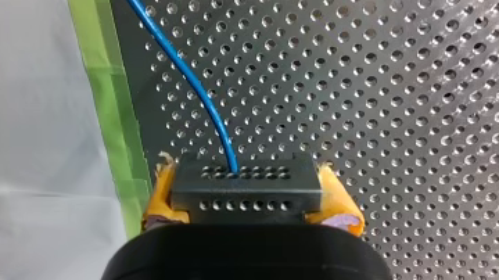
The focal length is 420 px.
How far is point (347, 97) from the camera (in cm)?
36.1
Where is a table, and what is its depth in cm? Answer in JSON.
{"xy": [394, 86], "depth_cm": 34.9}
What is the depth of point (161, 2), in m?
0.355
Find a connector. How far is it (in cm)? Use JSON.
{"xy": [246, 182], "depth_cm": 12.2}
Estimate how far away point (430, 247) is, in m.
0.413
